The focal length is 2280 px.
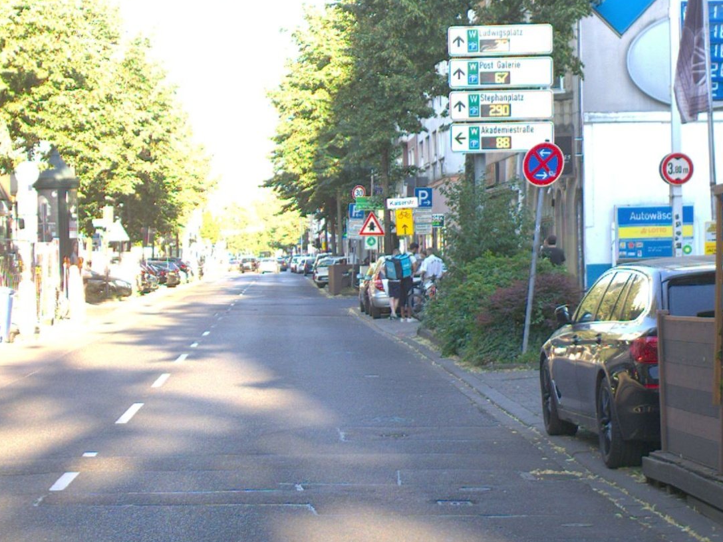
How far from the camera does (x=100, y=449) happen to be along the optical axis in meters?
18.2

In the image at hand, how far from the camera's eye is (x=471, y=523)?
43.5 feet

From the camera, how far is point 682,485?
577 inches

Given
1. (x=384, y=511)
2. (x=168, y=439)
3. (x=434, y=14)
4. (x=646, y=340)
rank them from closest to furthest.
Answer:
(x=384, y=511) → (x=646, y=340) → (x=168, y=439) → (x=434, y=14)

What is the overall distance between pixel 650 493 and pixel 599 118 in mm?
38264

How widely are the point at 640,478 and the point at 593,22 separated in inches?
1135

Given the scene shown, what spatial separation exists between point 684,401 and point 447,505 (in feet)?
5.88

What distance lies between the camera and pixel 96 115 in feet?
187

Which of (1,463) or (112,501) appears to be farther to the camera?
(1,463)

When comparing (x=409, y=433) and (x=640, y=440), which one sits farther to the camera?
(x=409, y=433)

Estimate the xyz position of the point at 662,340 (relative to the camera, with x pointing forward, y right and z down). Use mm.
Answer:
(15611, 2061, 472)

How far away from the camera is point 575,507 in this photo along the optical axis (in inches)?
552

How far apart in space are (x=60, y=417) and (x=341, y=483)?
7122mm

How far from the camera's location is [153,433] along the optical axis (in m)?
19.8

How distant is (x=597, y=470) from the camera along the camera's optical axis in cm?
1677

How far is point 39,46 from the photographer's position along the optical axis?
5568cm

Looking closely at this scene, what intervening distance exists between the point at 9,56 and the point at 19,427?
35.5 m

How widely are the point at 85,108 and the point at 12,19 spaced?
306 cm

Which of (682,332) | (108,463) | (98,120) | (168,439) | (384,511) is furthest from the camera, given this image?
(98,120)

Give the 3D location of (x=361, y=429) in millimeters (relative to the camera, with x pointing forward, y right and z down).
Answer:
(20298, 0, 1403)

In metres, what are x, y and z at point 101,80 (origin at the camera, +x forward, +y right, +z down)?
(58.65, -6.70, -4.88)

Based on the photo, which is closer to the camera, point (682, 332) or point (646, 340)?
point (682, 332)

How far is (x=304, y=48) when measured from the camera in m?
67.1
